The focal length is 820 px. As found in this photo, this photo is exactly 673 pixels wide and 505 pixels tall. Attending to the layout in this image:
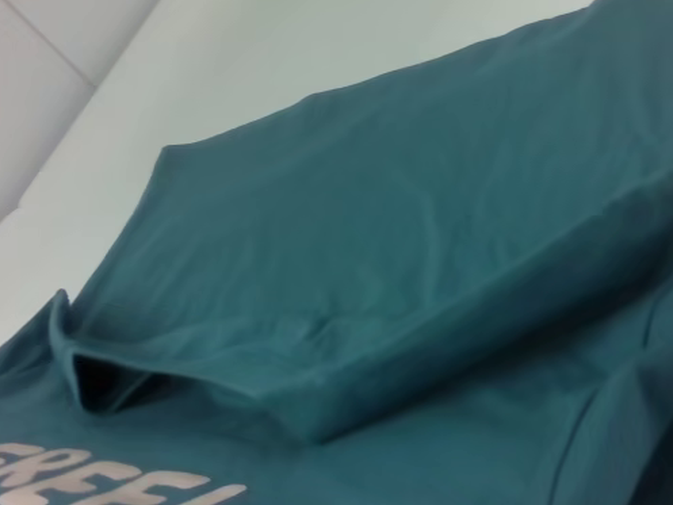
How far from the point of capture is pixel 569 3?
1.598 feet

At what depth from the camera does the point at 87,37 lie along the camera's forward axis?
108.9 cm

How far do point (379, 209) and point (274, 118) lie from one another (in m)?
0.201

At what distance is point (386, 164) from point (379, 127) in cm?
4.2

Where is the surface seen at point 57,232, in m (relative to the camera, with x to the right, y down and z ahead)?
(-0.272, -0.019, 0.813)

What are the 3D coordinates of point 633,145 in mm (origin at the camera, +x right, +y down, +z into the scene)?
(134, -48, 374)

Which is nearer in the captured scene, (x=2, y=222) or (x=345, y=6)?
(x=345, y=6)

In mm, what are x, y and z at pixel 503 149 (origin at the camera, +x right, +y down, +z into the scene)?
(88, -54, 433)

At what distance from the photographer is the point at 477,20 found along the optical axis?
545mm

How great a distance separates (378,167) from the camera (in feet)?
1.625

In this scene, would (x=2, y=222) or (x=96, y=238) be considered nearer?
(x=96, y=238)

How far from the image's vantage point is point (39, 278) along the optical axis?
758 mm

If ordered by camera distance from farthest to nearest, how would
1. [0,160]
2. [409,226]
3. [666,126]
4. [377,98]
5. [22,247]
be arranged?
[0,160], [22,247], [377,98], [409,226], [666,126]

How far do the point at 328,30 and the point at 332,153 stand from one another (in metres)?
0.198

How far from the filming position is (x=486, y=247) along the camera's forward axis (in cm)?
39.1

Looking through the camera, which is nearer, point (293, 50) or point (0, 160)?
point (293, 50)

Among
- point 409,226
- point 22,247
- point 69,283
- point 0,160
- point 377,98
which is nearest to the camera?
point 409,226

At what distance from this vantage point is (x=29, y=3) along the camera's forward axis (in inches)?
40.58

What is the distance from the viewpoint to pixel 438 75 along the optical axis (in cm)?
52.7

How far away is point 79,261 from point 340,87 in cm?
28.7

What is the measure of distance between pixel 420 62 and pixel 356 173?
0.347 feet

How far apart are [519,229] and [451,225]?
0.043 meters

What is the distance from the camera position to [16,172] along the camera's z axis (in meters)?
1.010
